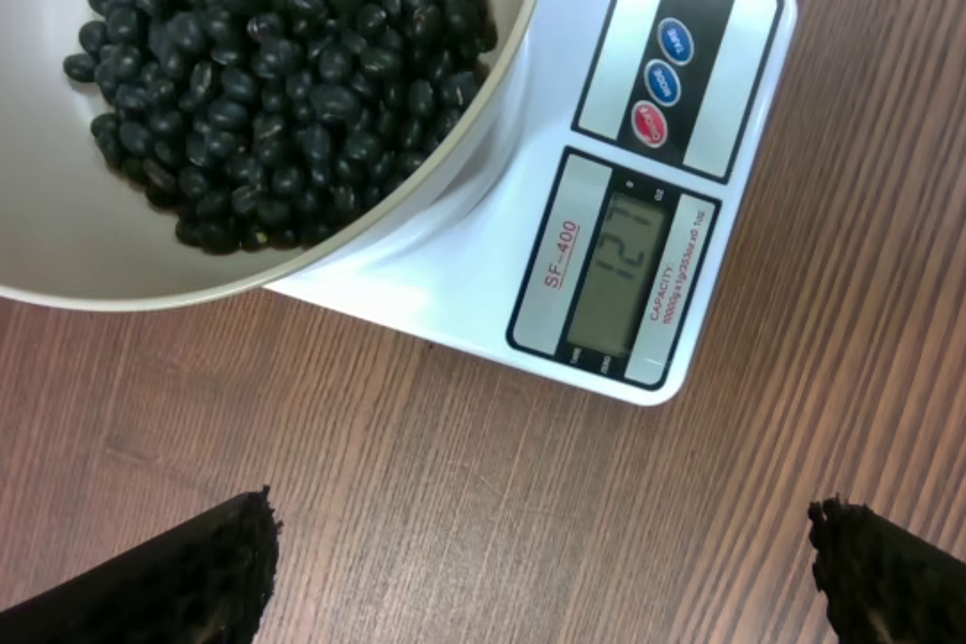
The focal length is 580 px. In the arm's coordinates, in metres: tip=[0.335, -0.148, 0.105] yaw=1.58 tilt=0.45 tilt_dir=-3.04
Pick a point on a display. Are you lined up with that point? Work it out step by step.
Display: at (616, 288)
Spot straight below the gripper: (571, 415)
Error right in the image ≈ 0.014 m
Error up in the image ≈ 0.045 m
Image right, in the arm's axes = (cos(yaw), sin(yaw)) = (cos(1.58), sin(1.58)) = (-0.009, 1.000)
Image up, in the arm's axes = (-sin(yaw), cos(yaw)) = (-1.000, -0.009)
Move = error right × image right + error up × image up = 0.014 × (-0.009, 1.000) + 0.045 × (-1.000, -0.009) = (-0.045, 0.014) m
Target = tip + move = (0.335, -0.148) + (-0.045, 0.014) = (0.290, -0.134) m
Distance to move = √((-0.045)² + 0.014²) = 0.047 m
Lined up (within 0.02 m)? 0.047 ≥ 0.02, so no
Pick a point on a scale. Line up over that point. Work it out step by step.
Scale: at (548, 274)
Spot straight below the gripper: (571, 415)
Error right in the image ≈ -0.008 m
Error up in the image ≈ 0.049 m
Image right, in the arm's axes = (cos(yaw), sin(yaw)) = (cos(1.58), sin(1.58)) = (-0.009, 1.000)
Image up, in the arm's axes = (-sin(yaw), cos(yaw)) = (-1.000, -0.009)
Move = error right × image right + error up × image up = -0.008 × (-0.009, 1.000) + 0.049 × (-1.000, -0.009) = (-0.049, -0.008) m
Target = tip + move = (0.335, -0.148) + (-0.049, -0.008) = (0.286, -0.156) m
Distance to move = √((-0.049)² + (-0.008)²) = 0.050 m
Lined up already (within 0.02 m)? 0.050 ≥ 0.02, so no
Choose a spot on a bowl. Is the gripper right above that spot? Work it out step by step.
Bowl: at (86, 253)
Spot straight below the gripper: (571, 415)
Error right in the image ≈ -0.117 m
Error up in the image ≈ 0.050 m
Image right, in the arm's axes = (cos(yaw), sin(yaw)) = (cos(1.58), sin(1.58)) = (-0.009, 1.000)
Image up, in the arm's axes = (-sin(yaw), cos(yaw)) = (-1.000, -0.009)
Move = error right × image right + error up × image up = -0.117 × (-0.009, 1.000) + 0.050 × (-1.000, -0.009) = (-0.049, -0.117) m
Target = tip + move = (0.335, -0.148) + (-0.049, -0.117) = (0.286, -0.265) m
Distance to move = √((-0.049)² + (-0.117)²) = 0.127 m
Lined up (within 0.02 m)? 0.127 ≥ 0.02, so no
